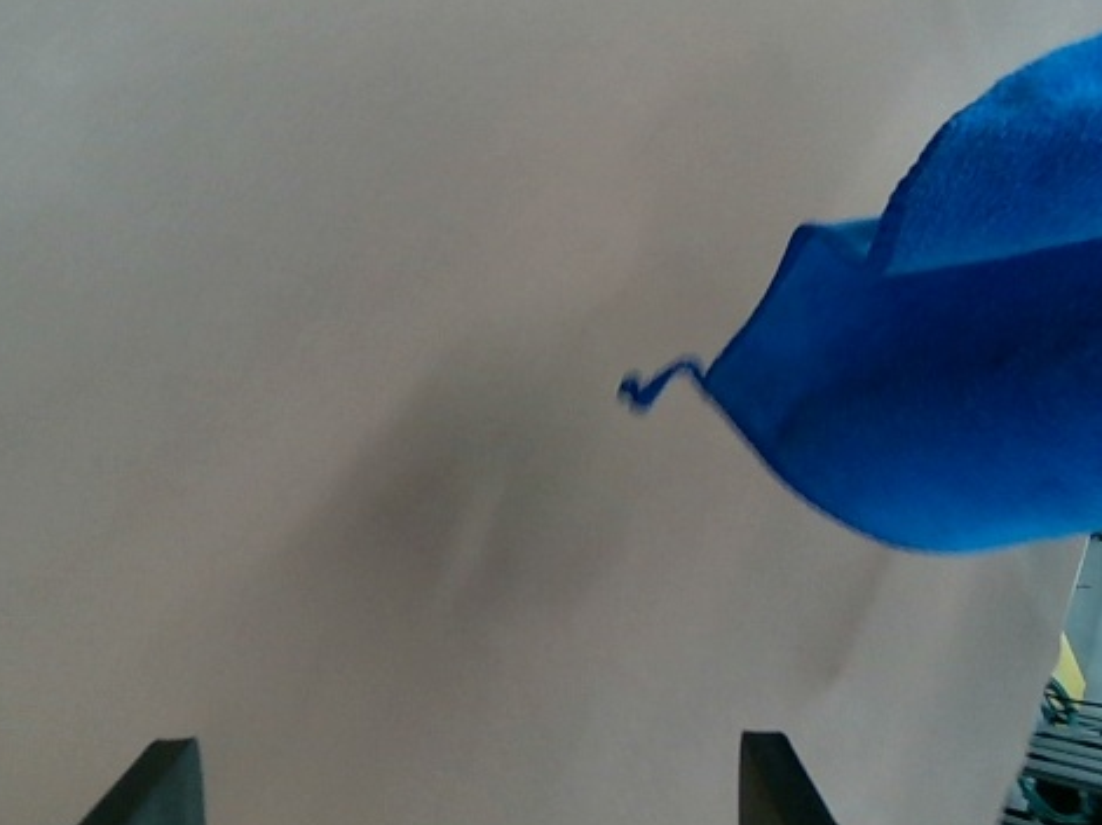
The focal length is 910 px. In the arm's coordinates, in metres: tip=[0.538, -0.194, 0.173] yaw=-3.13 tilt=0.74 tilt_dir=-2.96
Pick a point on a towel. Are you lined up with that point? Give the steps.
Towel: pixel (1023, 355)
Where the gripper would land, going straight down: (136, 618)
Offset right in the image ≈ 0.147 m
Offset up in the image ≈ 0.076 m
Image right, in the arm's axes = (cos(yaw), sin(yaw)) = (cos(-3.13), sin(-3.13)) = (-1.000, -0.012)
Image up, in the arm's axes = (-sin(yaw), cos(yaw)) = (0.012, -1.000)
Move = offset right * image right + offset up * image up = 0.147 * (-1.000, -0.012) + 0.076 * (0.012, -1.000) = (-0.146, -0.078) m
Goal = tip + move = (0.538, -0.194) + (-0.146, -0.078) = (0.392, -0.272) m
Length of the move = sqrt((-0.146)^2 + (-0.078)^2) = 0.166 m
Lined up (within 0.02 m)? 0.166 >= 0.02, so no
